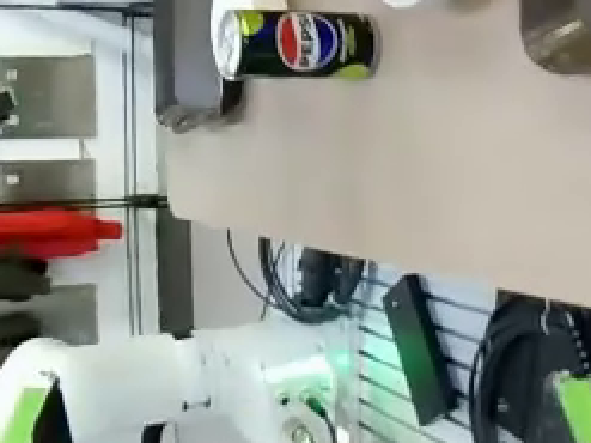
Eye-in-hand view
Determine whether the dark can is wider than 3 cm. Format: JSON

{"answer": true}

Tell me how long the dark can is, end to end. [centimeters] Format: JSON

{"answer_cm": 11.9}

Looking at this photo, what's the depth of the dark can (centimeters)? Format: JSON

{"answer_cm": 62.2}

